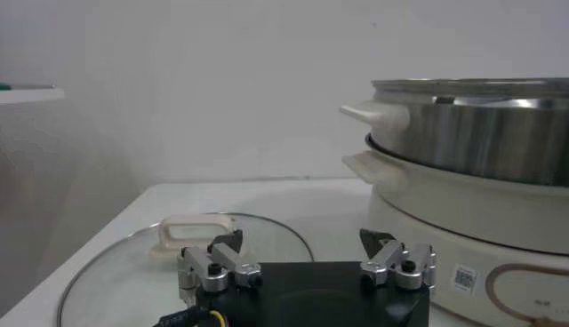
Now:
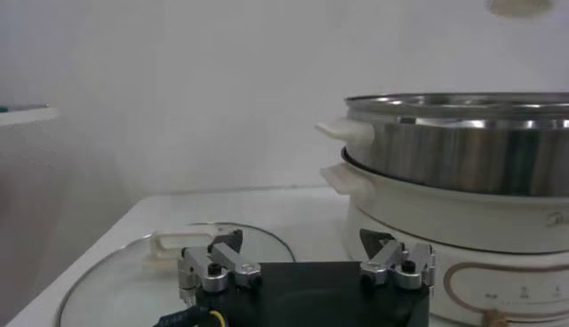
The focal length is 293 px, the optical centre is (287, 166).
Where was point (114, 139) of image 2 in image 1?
[121, 124]
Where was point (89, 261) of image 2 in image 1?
[93, 250]
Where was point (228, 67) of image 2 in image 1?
[241, 51]
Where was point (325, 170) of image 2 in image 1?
[349, 158]
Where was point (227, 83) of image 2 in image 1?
[239, 67]
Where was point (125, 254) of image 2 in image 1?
[131, 244]
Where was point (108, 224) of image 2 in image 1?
[114, 212]
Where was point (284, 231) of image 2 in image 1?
[298, 224]
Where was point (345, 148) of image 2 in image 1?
[370, 135]
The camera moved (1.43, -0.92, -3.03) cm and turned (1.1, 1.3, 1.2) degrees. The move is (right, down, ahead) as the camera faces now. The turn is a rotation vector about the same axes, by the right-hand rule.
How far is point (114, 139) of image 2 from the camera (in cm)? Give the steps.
In image 1: (121, 124)
Lens distortion: small
Corrected for the turn = (121, 124) rotated by (-1.1, -1.3, -1.2) degrees = (112, 133)
Parallax in y = 133 − 139 = -6 px, too small to triangulate
Estimated depth ≈ 63.2 cm
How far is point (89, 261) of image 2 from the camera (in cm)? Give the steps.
In image 1: (93, 250)
Lens distortion: small
Corrected for the turn = (93, 250) rotated by (-1.1, -1.3, -1.2) degrees = (84, 262)
Parallax in x = 84 − 89 = -5 px, too small to triangulate
Estimated depth ≈ 42.2 cm
